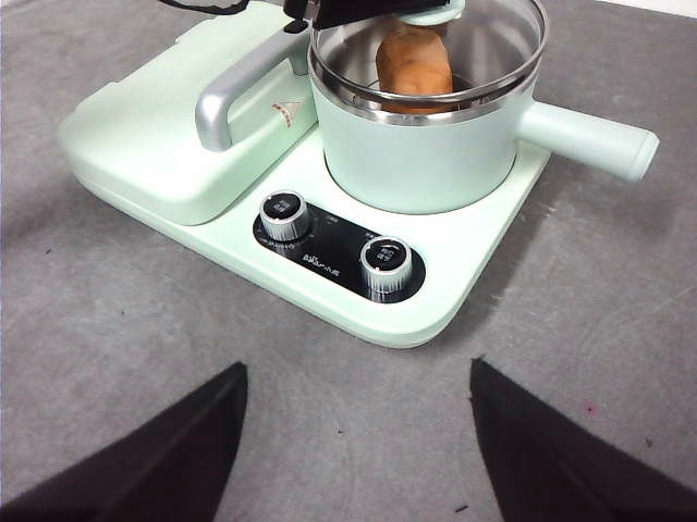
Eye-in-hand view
Please report the distance between the fingertips and the orange-brown potato near column 413, row 63. (in metres)
Answer: Approximately 0.264 metres
